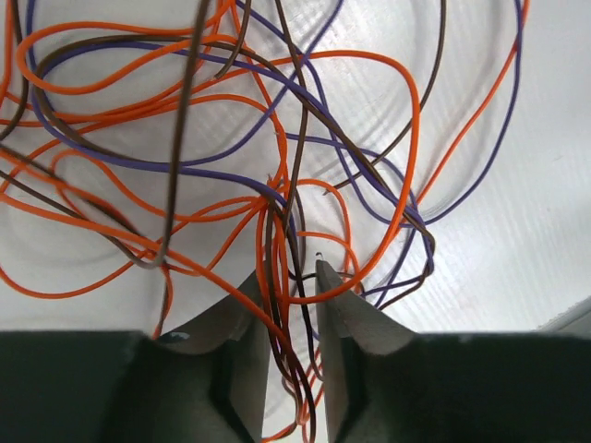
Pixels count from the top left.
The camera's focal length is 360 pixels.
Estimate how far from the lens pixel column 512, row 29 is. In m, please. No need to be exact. 0.15 metres
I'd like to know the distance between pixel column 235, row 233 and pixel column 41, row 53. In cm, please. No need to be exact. 9 centimetres
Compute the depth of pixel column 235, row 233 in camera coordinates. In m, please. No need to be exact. 0.15 metres
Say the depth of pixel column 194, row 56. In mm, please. 125 millimetres
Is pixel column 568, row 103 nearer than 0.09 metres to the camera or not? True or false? false
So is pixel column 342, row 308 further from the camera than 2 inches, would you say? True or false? true
